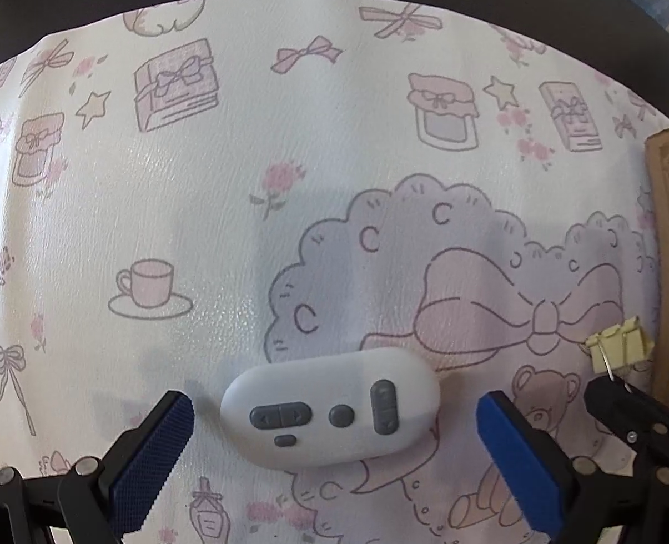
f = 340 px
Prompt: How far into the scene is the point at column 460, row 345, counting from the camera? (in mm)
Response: about 121mm

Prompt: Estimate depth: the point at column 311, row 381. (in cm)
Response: about 10.1cm

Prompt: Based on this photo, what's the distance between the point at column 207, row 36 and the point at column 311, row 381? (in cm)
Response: about 14.7cm

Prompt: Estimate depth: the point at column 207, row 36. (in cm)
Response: about 11.7cm

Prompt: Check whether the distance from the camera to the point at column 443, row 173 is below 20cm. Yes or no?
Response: yes

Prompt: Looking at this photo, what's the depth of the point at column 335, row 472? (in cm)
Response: about 11.5cm

